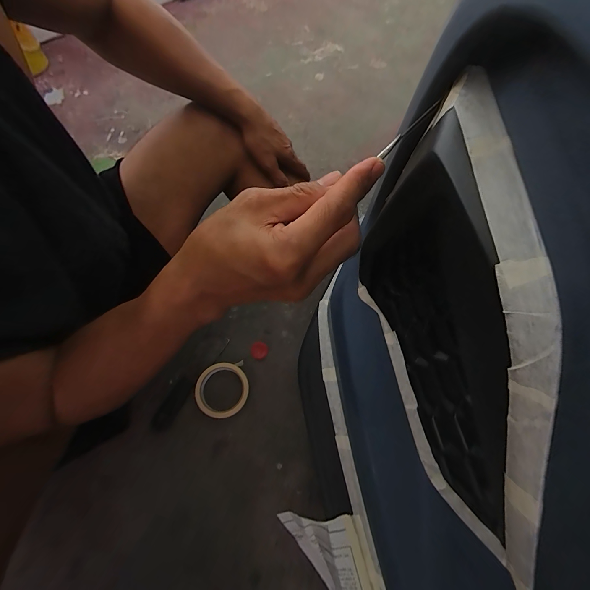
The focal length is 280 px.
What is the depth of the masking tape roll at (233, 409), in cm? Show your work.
Edges: (222, 361), (222, 419)
Actual span ≈ 11.0 cm
Span in pixels = 419 - 361 = 58 px
Distance from the camera = focal length * actual span / span in pixels = 280 * 11.0 / 58 = 53.1 cm
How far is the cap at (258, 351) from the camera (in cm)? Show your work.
Edges: (259, 341), (259, 360)
Actual span ≈ 3.9 cm
Span in pixels = 360 - 341 = 19 px
Distance from the camera = focal length * actual span / span in pixels = 280 * 3.9 / 19 = 57.5 cm
